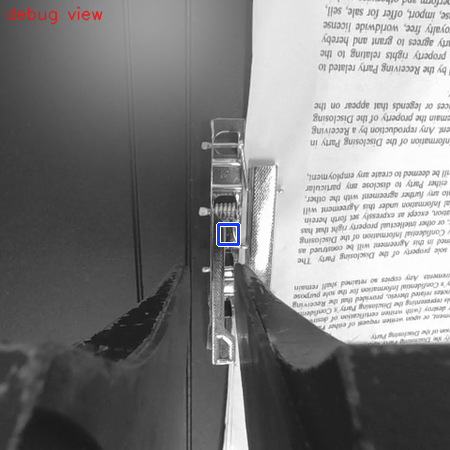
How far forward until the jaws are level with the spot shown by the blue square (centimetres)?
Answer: 1.6 centimetres
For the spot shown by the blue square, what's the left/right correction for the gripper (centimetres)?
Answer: Right 0.6 centimetres
